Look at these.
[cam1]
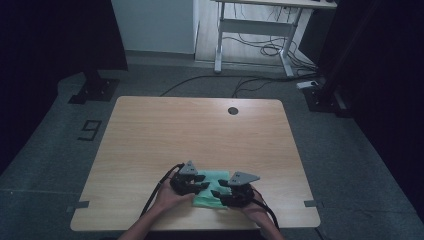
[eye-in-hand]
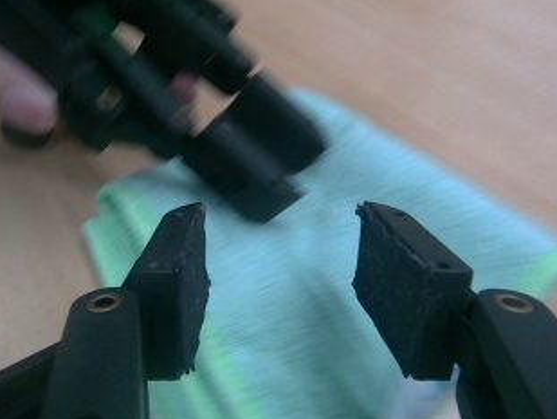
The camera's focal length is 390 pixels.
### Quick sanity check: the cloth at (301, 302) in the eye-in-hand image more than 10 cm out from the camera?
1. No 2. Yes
2.

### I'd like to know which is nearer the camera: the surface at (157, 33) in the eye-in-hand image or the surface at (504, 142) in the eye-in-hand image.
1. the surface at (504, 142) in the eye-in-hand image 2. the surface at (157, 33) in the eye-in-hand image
2.

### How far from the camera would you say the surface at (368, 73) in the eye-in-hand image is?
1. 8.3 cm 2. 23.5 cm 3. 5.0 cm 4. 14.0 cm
2.

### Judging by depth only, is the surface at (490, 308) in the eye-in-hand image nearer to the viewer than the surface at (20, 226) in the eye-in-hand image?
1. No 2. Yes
2.

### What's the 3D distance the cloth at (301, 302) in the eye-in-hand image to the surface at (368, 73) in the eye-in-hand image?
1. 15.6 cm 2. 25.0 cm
1.

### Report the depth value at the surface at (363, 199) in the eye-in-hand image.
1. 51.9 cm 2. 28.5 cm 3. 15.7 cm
3.

